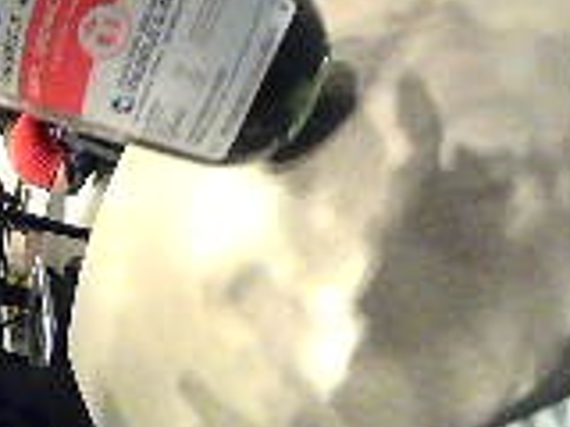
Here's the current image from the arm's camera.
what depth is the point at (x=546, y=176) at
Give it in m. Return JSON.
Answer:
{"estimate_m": 0.066}
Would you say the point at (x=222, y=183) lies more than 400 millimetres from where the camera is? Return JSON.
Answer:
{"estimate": false}
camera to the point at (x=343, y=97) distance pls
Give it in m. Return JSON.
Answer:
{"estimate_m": 0.127}
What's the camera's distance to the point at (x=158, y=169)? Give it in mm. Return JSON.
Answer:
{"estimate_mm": 228}
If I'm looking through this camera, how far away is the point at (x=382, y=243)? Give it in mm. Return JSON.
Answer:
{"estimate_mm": 102}
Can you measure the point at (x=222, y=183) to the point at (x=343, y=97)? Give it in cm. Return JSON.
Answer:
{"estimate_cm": 8.8}
